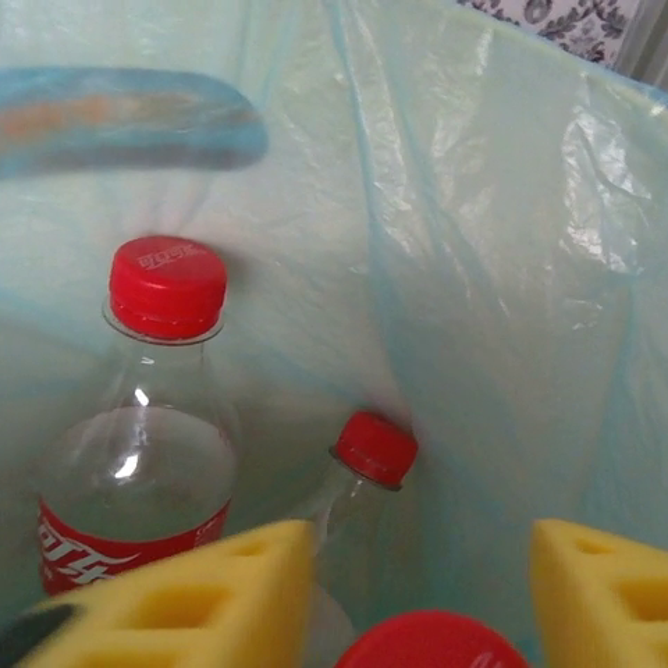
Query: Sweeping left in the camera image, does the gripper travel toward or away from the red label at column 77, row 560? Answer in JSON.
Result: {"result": "toward"}
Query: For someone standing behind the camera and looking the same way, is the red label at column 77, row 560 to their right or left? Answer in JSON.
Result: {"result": "left"}
